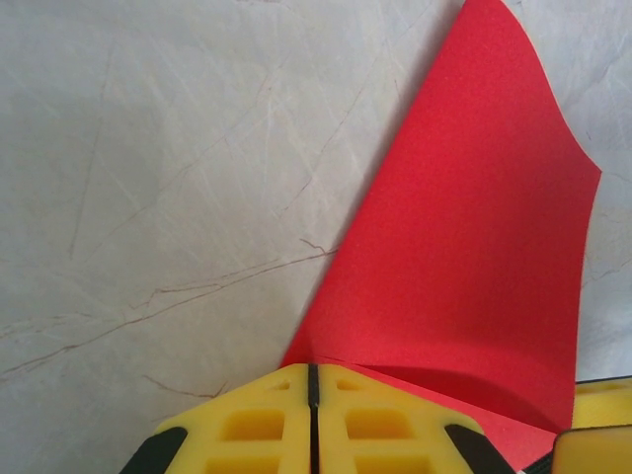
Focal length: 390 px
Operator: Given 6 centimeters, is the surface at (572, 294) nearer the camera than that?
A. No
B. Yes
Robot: A. No
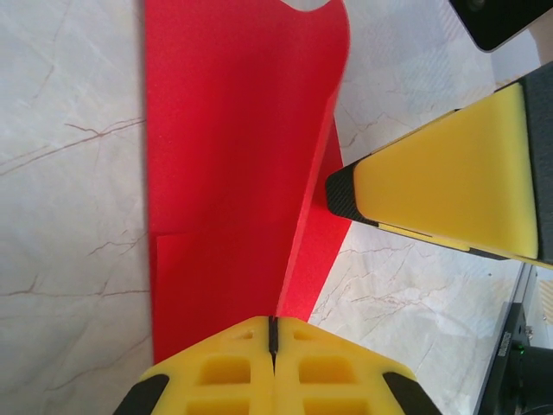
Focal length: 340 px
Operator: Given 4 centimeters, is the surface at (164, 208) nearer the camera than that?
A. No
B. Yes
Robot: A. No
